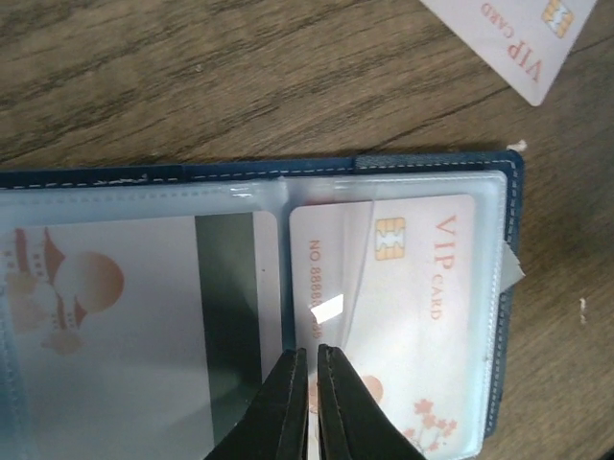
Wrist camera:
Q1. If the white VIP card at pixel (127,311) started tipping sideways toward the white credit card at pixel (395,258), which side of the white VIP card at pixel (127,311), right or left as the camera sees it, would need a brace?
A1. right

Q2. If the white credit card at pixel (395,258) were moved slightly rightward in the frame, would it get farther from the white VIP card at pixel (127,311) in the image?
A2. yes

